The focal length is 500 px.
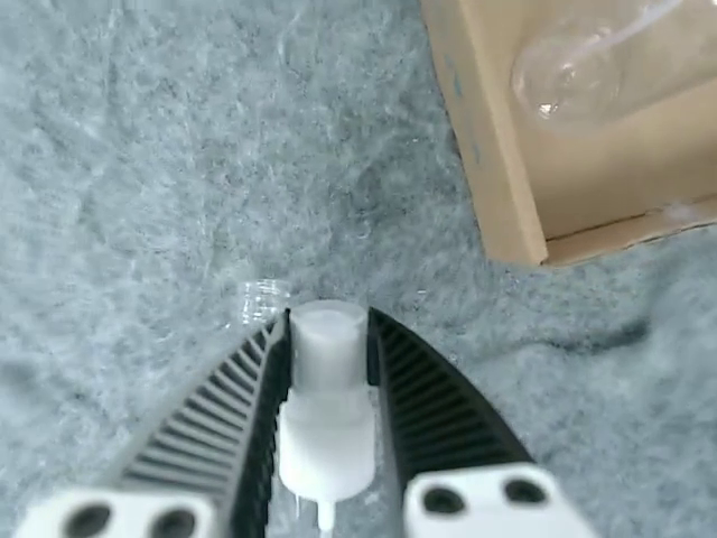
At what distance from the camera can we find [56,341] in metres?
0.194

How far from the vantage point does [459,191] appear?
7.28 inches

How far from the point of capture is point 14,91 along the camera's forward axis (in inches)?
7.60

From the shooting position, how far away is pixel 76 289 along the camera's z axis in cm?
19.3

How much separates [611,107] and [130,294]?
0.620 feet

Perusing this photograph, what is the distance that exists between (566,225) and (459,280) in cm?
4.3

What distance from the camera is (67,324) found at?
0.194m

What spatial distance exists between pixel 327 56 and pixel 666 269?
0.145m

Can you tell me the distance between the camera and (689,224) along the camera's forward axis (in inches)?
7.01

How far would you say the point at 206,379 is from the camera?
0.102 meters

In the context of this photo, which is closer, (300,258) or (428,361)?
(428,361)

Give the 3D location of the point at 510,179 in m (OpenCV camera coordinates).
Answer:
(0.042, -0.026, 0.140)

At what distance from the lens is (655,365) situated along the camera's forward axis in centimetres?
18.5

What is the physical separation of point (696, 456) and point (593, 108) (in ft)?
0.437

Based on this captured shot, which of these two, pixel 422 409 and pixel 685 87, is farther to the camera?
pixel 685 87

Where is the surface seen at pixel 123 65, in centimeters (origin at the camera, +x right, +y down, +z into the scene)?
(-8.7, -7.7, 18.8)

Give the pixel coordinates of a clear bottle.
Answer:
(263, 300)

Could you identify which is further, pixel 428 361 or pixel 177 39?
pixel 177 39
